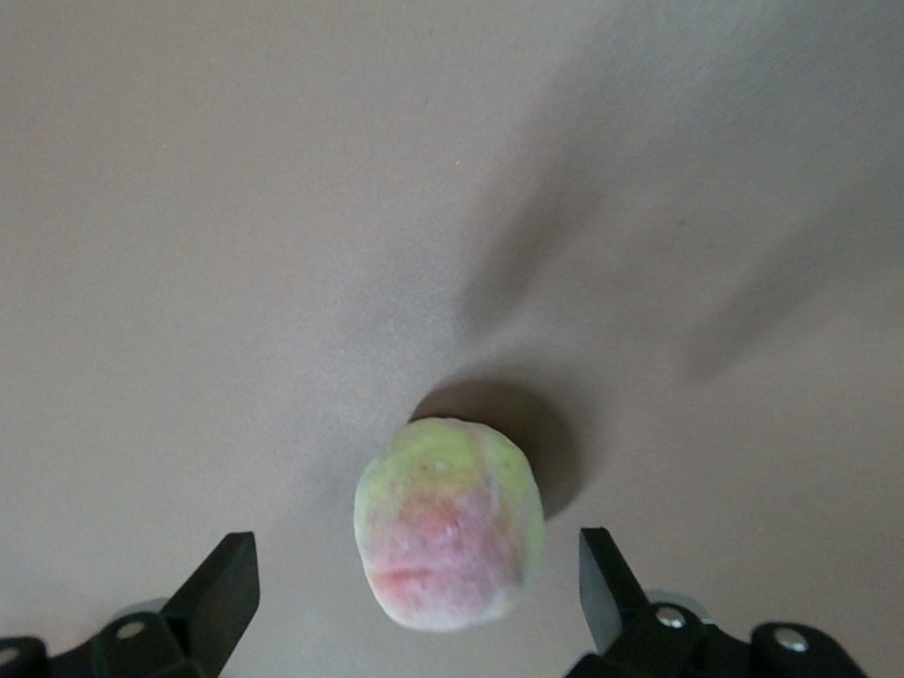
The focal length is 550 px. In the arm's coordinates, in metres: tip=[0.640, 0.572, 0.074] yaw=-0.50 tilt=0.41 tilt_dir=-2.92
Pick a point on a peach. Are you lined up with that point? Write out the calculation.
Peach: at (449, 523)
Going straight down, the gripper lands at: (435, 509)
Offset right in the picture ≈ 0.005 m
Offset up in the picture ≈ -0.004 m
Picture right, in the arm's axes = (cos(yaw), sin(yaw)) = (cos(-0.50), sin(-0.50)) = (0.878, -0.479)
Picture up, in the arm's axes = (-sin(yaw), cos(yaw)) = (0.479, 0.878)
Move = offset right · picture right + offset up · picture up = 0.005 · (0.878, -0.479) + (-0.004) · (0.479, 0.878) = (0.002, -0.006) m
Goal = tip + move = (0.640, 0.572) + (0.002, -0.006) = (0.642, 0.566) m
Length of the move = √(0.002² + (-0.006)²) = 0.006 m
Lined up (within 0.02 m)? 0.006 < 0.02, so yes
